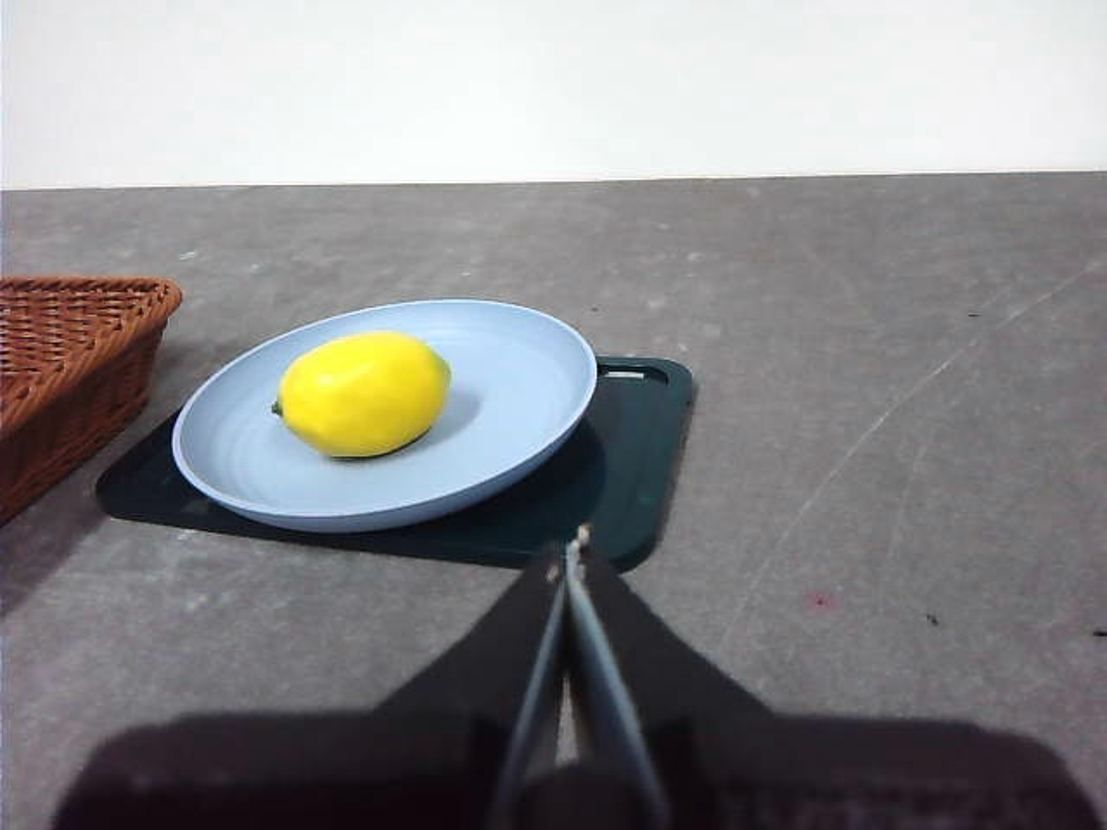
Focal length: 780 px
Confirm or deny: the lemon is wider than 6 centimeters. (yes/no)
yes
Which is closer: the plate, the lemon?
the lemon
